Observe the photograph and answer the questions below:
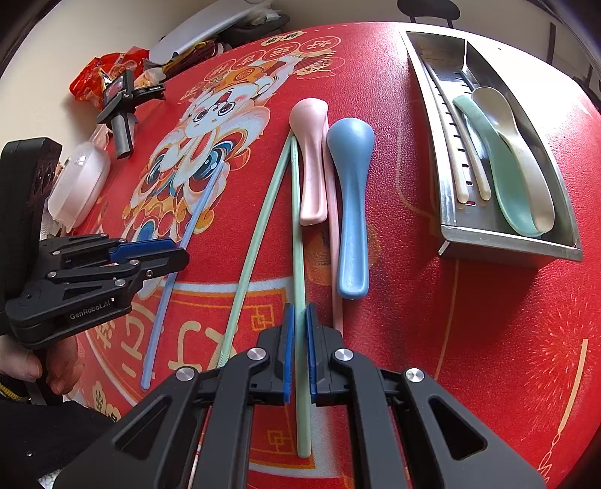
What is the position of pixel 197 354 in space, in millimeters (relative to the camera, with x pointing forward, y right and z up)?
(145, -74, -76)

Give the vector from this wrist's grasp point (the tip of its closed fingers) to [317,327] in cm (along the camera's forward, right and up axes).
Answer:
(-3.2, 0.7, 0.3)

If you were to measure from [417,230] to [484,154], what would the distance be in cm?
9.2

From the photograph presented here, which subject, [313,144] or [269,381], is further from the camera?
[313,144]

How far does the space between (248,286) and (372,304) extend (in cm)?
8.0

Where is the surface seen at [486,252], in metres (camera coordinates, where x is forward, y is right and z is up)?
(0.090, 0.097, -0.001)

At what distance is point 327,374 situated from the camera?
0.230 ft

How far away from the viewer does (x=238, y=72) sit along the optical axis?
0.308m

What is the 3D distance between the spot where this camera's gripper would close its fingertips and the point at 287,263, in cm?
3.4

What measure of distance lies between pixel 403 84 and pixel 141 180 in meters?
0.360

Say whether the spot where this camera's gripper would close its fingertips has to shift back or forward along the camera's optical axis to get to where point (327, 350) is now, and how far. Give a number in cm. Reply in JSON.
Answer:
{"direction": "back", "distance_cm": 4.7}

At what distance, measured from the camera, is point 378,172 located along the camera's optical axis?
149 millimetres

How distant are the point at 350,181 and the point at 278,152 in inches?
3.11

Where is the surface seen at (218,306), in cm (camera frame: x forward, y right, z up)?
(15.3, -5.7, -3.9)

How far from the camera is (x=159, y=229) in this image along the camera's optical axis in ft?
0.686

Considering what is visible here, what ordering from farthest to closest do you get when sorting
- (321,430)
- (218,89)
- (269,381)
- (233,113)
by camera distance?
(218,89)
(233,113)
(321,430)
(269,381)

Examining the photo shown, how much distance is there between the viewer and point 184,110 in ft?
1.031

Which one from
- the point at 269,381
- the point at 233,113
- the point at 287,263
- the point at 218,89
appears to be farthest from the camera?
the point at 218,89

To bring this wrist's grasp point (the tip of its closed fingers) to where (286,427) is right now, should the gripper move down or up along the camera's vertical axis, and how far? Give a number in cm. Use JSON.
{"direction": "down", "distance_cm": 7.0}

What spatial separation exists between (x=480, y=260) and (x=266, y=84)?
310 mm

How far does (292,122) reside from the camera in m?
0.179

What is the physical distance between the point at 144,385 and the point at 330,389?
0.617 feet

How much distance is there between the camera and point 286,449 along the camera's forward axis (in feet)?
0.337

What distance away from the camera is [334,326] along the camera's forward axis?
122 millimetres

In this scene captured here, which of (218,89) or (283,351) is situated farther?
(218,89)

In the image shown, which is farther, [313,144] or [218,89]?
[218,89]

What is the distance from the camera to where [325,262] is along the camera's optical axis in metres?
0.139
